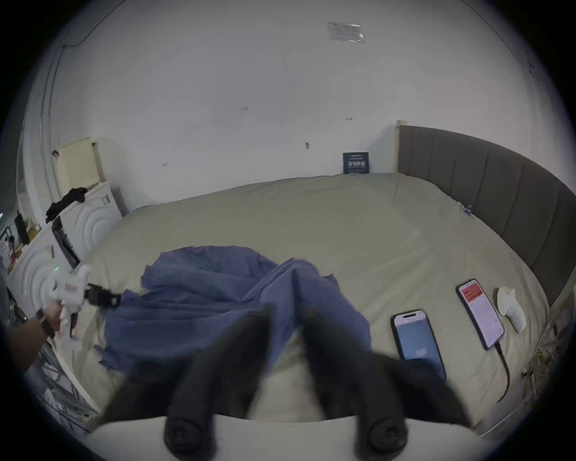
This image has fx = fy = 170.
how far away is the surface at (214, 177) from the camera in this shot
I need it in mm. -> 1004
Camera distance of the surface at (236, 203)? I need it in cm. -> 73.3
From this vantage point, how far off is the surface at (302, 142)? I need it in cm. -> 91.4
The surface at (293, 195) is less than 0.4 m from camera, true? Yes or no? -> no
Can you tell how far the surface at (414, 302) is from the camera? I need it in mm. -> 243
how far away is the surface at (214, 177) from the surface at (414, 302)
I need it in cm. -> 114.6
